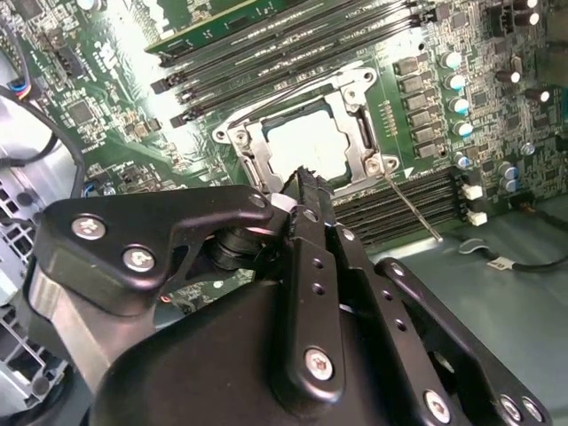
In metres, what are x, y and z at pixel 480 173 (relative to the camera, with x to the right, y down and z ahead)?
(0.126, -0.024, 0.223)

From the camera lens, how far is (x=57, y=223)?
0.218ft

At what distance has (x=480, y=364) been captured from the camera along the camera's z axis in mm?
87

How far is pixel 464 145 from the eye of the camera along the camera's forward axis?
0.218 m

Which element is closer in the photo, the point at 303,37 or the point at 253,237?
the point at 253,237

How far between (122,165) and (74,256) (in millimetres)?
181

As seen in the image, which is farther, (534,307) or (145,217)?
(534,307)

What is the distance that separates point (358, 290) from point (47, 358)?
0.236m

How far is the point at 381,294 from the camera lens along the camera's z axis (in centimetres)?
9.3

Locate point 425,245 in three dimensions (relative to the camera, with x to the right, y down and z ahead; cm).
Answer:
(10.1, 2.4, 24.7)

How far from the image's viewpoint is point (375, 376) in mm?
74

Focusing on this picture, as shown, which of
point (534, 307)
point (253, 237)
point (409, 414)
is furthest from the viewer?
point (534, 307)

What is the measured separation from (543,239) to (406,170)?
0.088m

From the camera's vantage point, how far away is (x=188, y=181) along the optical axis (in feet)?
0.764

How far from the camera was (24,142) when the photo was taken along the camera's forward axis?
233 mm

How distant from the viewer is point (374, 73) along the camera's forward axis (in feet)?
0.653

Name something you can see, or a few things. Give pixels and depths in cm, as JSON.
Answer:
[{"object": "cpu cover", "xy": [250, 153], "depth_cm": 21.9}]

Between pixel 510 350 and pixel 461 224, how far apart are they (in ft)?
0.316
